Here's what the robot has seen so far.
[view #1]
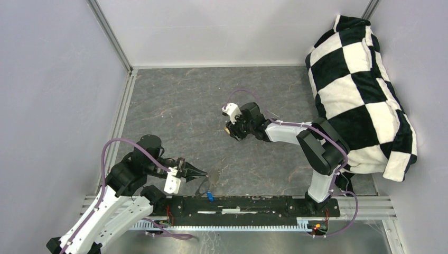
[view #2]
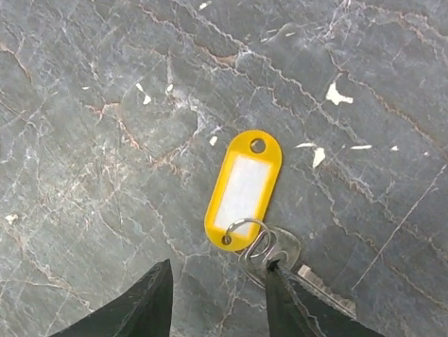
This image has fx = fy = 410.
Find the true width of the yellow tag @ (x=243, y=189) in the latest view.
Something like 2.2cm.
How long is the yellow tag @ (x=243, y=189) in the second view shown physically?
I make the yellow tag @ (x=243, y=189) in the second view shown about 5.0cm.
